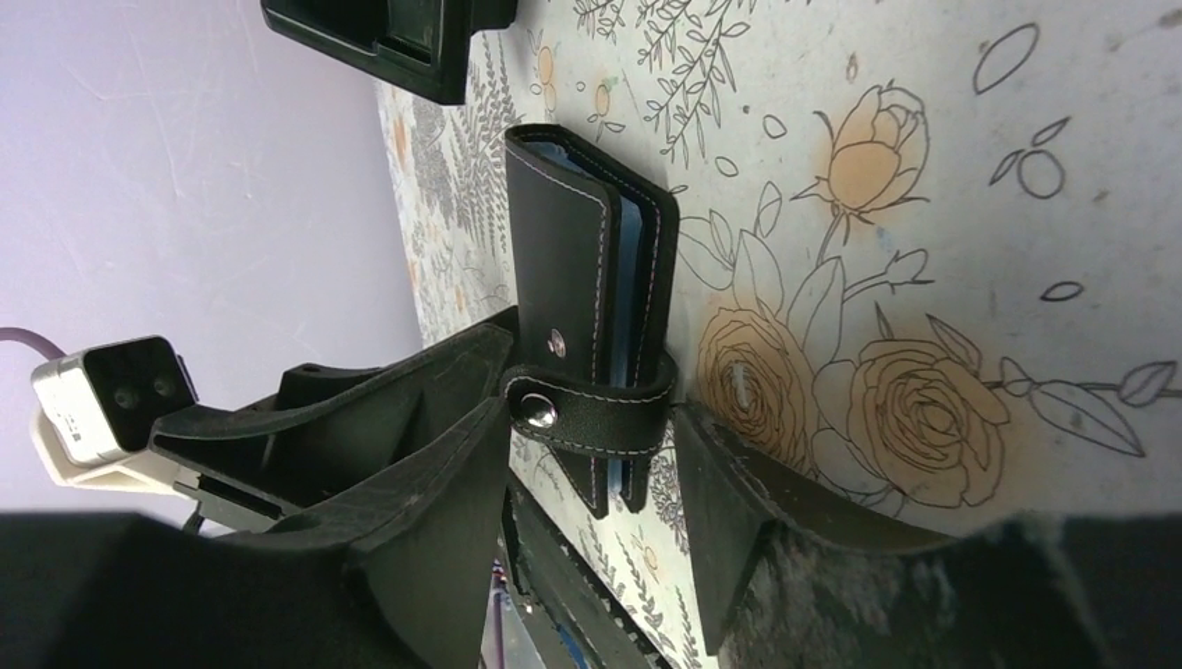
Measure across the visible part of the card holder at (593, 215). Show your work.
Physical size ≈ 10.9 cm
Edges: (589, 507), (593, 145)
Size in pixels = √((593 − 589)² + (507 − 145)²) = 362 px
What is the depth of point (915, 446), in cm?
9.1
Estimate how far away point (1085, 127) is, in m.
0.062
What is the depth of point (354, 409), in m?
0.204
